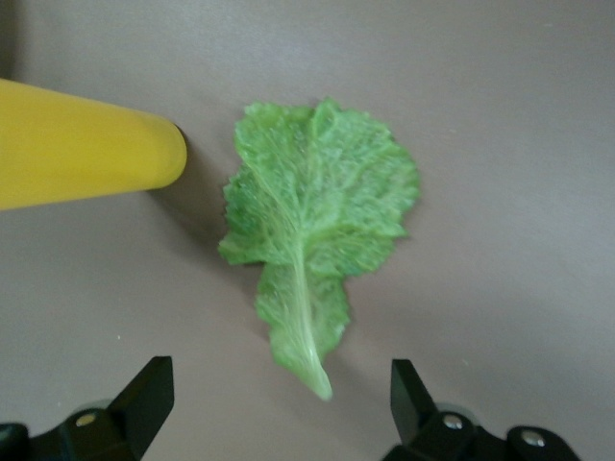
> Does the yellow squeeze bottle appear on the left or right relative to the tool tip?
That's left.
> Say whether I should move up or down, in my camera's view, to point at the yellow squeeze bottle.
It has to go up to point at the yellow squeeze bottle.
